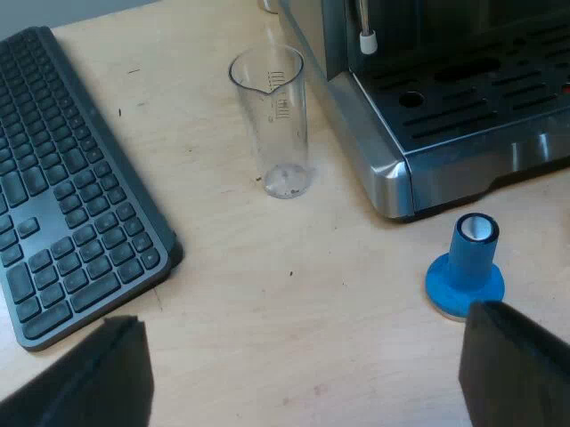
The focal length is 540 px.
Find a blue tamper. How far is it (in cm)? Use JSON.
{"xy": [465, 267], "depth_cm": 33.3}
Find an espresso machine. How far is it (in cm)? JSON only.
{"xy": [463, 116], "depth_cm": 40.2}
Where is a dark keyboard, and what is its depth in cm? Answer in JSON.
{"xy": [72, 177], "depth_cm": 47.3}
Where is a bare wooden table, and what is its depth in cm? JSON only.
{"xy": [266, 302], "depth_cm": 38.6}
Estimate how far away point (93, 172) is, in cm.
47.2
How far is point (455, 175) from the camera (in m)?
0.388
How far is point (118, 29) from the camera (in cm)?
65.6
